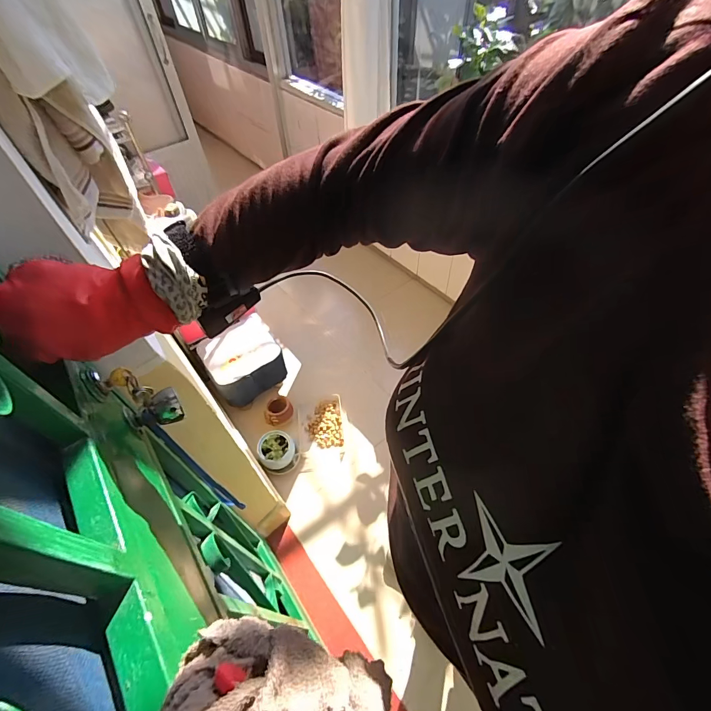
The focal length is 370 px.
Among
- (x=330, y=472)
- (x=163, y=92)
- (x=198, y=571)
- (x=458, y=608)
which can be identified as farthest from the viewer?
(x=163, y=92)

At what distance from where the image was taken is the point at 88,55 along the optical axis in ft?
1.514

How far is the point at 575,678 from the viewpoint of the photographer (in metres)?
0.163

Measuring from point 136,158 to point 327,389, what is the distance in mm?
1293

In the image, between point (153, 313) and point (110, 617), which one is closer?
point (110, 617)

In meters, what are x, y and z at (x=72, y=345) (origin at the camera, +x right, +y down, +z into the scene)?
(-0.238, -0.009, 0.314)

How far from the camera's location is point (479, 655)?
0.194 m

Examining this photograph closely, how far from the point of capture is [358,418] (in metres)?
1.443

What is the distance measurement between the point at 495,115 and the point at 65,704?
36.6 centimetres

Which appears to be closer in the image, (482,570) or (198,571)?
(482,570)

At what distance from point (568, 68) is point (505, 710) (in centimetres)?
29.5

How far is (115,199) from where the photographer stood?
0.648 metres

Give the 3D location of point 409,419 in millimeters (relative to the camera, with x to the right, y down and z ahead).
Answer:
(36, 43, 246)

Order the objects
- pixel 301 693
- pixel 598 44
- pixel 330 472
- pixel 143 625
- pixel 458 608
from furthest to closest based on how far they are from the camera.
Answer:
pixel 330 472
pixel 143 625
pixel 458 608
pixel 301 693
pixel 598 44

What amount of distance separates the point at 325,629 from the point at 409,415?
1073mm

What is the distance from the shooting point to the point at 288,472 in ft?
4.293

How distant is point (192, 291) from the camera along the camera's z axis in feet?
1.054

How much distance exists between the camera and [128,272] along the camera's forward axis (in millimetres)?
321

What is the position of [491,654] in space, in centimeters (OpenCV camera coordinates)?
(6.9, 15.1, 18.8)

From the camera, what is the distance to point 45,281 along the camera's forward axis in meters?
0.306

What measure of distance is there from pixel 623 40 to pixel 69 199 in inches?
23.79

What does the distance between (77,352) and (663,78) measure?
1.341 ft

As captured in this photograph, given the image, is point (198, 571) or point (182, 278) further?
point (198, 571)
